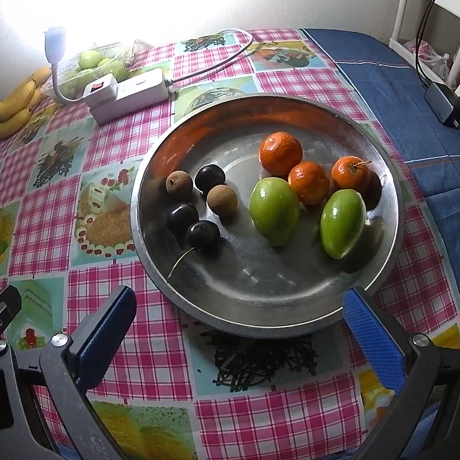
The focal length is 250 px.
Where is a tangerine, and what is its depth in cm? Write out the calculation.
Position in the image: (309, 180)
Endpoints: (298, 164), (321, 201)
Size in the image = sqrt((321 - 298)^2 + (201 - 164)^2) = 44 px
Real size: about 3.6 cm
Distance from the camera = focal length * real size / size in the image = 250 * 3.6 / 44 = 20.5 cm
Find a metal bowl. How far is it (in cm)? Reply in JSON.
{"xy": [259, 290], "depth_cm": 18.3}
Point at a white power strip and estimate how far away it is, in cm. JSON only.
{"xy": [111, 99], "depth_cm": 27.1}
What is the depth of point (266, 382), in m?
0.15
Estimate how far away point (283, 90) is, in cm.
28.7
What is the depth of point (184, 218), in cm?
19.3
